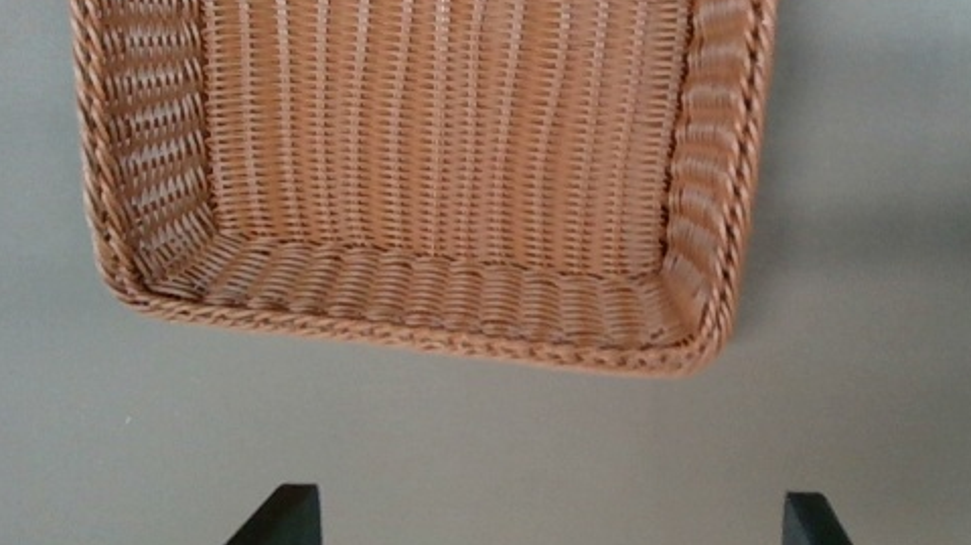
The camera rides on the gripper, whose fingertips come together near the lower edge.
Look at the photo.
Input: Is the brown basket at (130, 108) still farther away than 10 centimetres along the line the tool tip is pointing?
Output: Yes.
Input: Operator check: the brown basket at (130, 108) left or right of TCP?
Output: left
